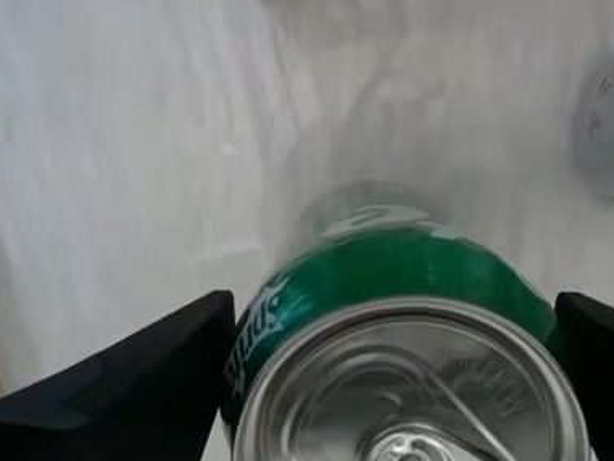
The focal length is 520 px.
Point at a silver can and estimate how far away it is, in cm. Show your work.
Pixel: (413, 418)
Endpoints: (245, 406), (577, 406)
Apparent span = 577 - 245 = 332 px
Actual span ≈ 5.2 cm
Distance from the camera = focal length * actual span / apparent span = 520 * 5.2 / 332 = 8.1 cm
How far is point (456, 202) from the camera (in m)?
0.19
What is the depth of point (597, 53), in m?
0.17
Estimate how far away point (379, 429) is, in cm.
8.2
